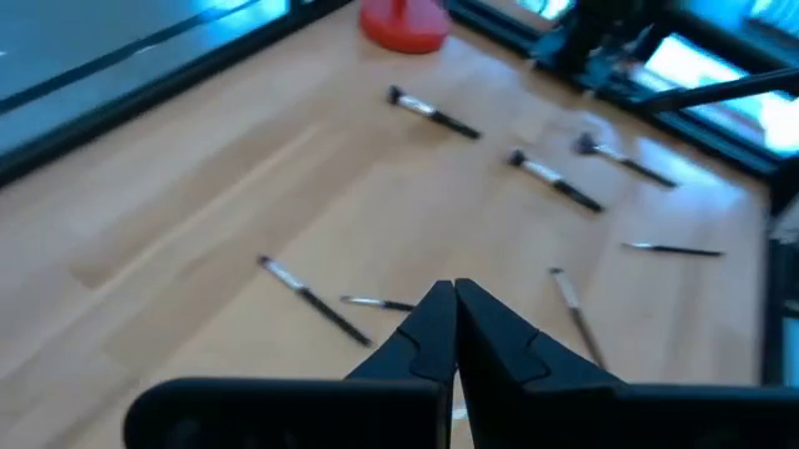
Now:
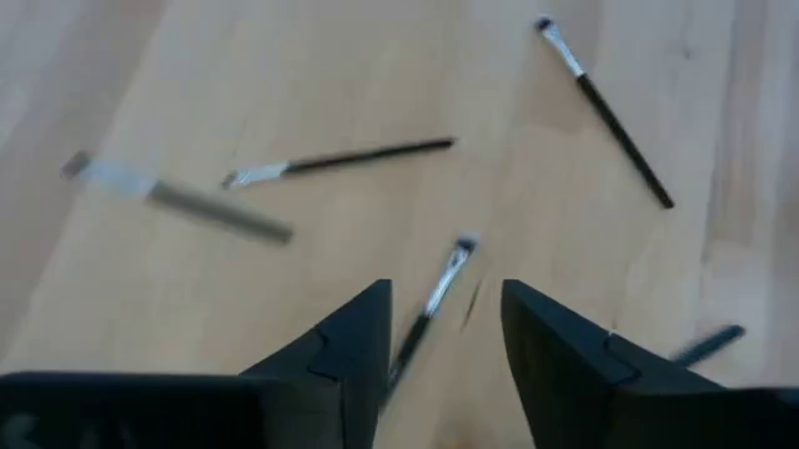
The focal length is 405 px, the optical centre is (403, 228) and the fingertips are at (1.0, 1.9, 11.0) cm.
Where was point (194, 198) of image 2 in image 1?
[323, 301]
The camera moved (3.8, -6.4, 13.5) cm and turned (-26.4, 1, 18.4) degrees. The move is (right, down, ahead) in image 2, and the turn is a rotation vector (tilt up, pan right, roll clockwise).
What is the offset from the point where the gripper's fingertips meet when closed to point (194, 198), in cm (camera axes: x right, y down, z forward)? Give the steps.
Match in image 1: (323, 301)
Lens distortion: small
With the camera's turn undone = (323, 301) rotated by (26.4, -1, -18.4) degrees = (312, 137)
Parallax in x = 312 − 194 = 118 px
Pixels from centre = 312 − 403 = -91 px
Depth = (focal length × move right − pixels from centre × move ahead) / parallax = (405 × 3.8 − (-91) × 13.5) / 118 = (1539 − (-1228.5)) / 118 = 2767.5 / 118 = 23.5 cm
Right of the camera = (x − centre x) × depth / focal length = (194 − 403) × 23.5 / 405 = -12.1 cm
Down from the camera = (y − centre y) × depth / focal length = (198 − 228) × 23.5 / 405 = -1.7 cm
Offset = (right, down, depth) − fingertips = (-12.1, -1.7, 23.5) − (1.0, 1.9, 11.0) = (-13.1, -3.6, 12.5) cm
Is that point where the fingertips would close? no
